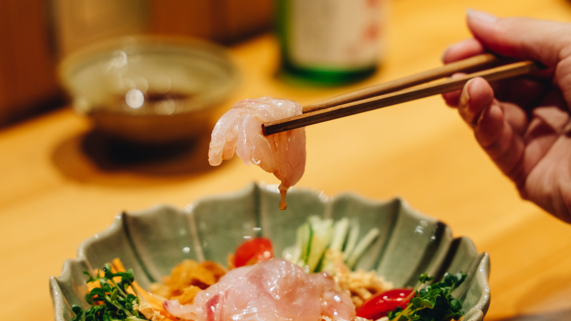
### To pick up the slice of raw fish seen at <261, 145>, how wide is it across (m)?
approximately 0.036 m

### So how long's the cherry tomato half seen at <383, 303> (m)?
approximately 0.031 m

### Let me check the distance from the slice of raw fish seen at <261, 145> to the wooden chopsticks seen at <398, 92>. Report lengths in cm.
approximately 7.3 cm

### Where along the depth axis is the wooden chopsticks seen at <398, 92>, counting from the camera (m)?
approximately 0.398 m

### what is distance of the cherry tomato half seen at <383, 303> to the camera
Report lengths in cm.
approximately 40.8 cm

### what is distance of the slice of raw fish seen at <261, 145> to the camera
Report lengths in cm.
approximately 38.8 cm

